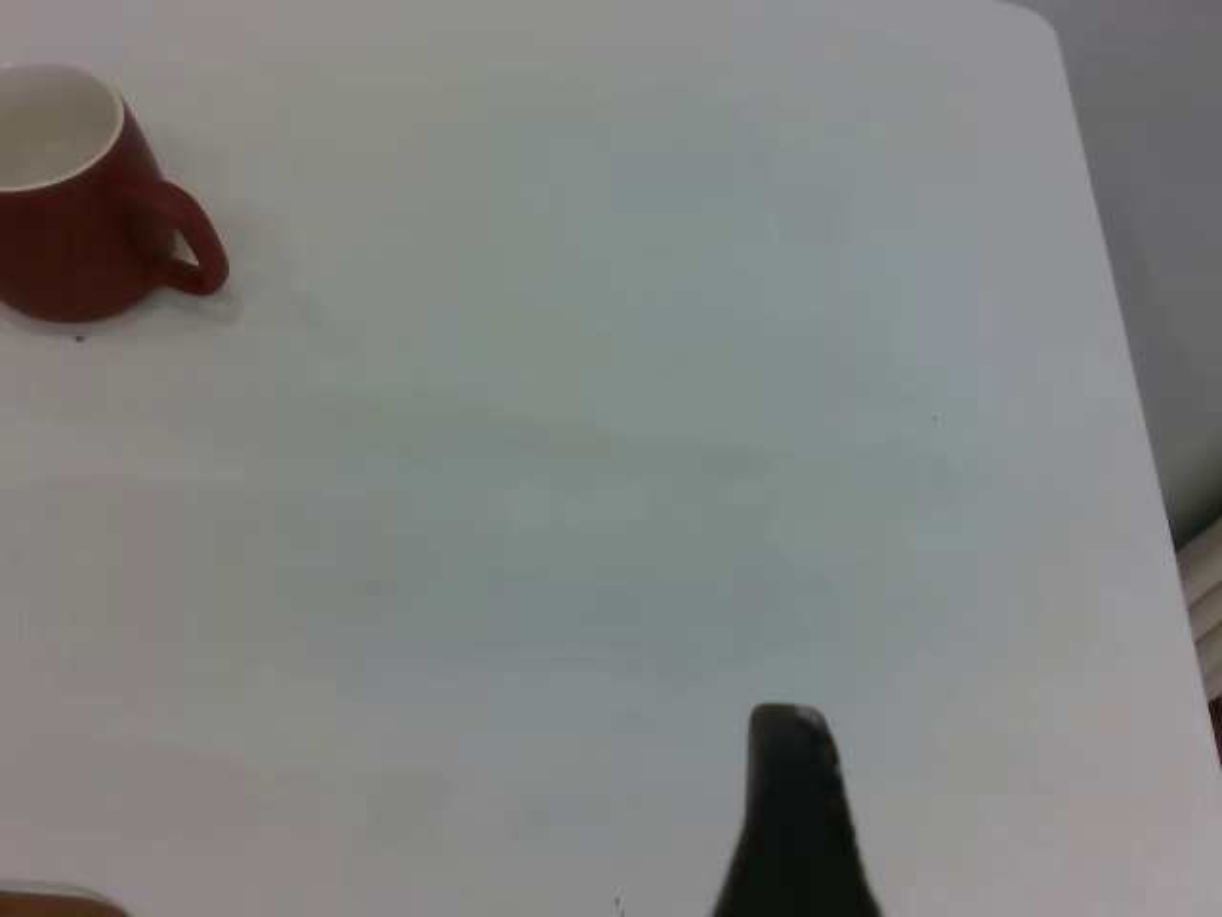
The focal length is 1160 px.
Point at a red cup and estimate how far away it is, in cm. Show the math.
Location: (79, 228)
Edges: (114, 88), (114, 316)
Apparent size = 316 - 88 = 228 px
Physical size ≈ 10.5 cm
Distance from the camera = focal length * physical size / apparent size = 1160 * 10.5 / 228 = 53.4 cm
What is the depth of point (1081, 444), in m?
0.569
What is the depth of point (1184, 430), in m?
1.039
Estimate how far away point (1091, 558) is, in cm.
53.8
